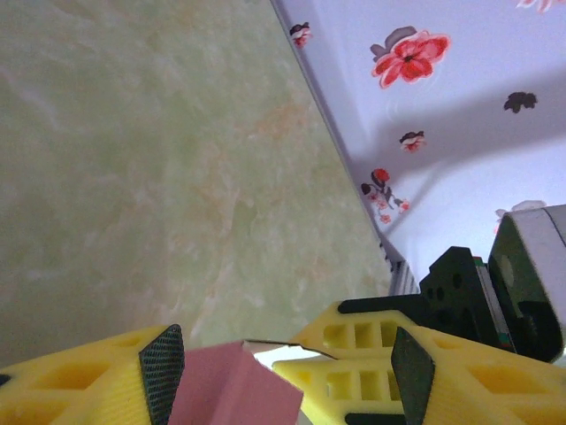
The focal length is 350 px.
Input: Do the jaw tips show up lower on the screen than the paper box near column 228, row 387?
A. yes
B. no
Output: B
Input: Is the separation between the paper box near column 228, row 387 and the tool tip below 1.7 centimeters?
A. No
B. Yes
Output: A
